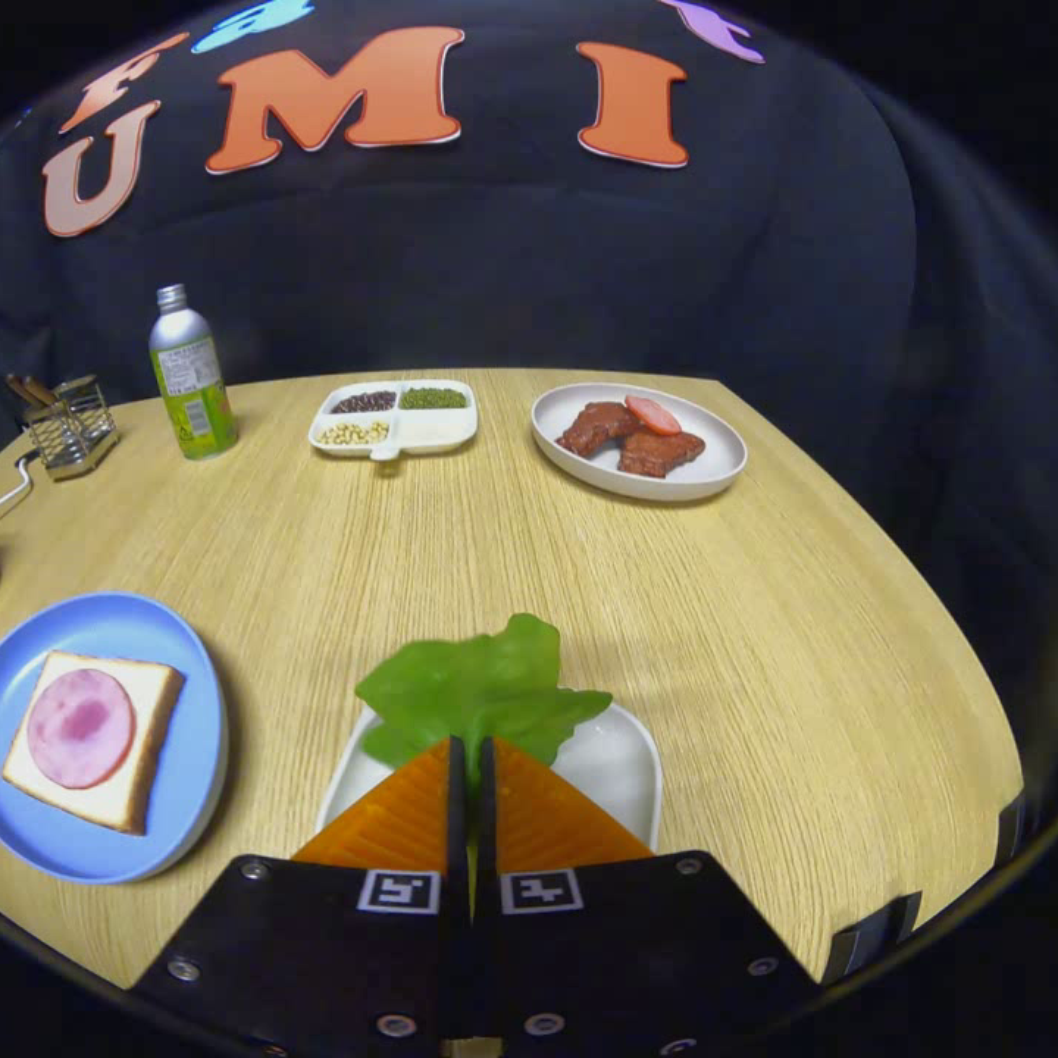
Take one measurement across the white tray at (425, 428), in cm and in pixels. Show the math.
Physical span ≈ 16.5 cm
Opposite edges: (312, 424), (477, 416)
Span in pixels = √((477 - 312)² + (424 - 416)²) = 165 px
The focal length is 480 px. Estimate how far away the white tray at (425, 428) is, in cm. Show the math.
Distance = focal length × physical span / span in pixels = 480 × 16.5 / 165 = 48.0 cm
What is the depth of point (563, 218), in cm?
49.8
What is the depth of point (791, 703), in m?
0.218
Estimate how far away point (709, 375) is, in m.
0.677
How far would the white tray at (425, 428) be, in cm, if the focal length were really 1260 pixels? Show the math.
Distance = focal length × physical span / span in pixels = 1260 × 16.5 / 165 = 126.0 cm
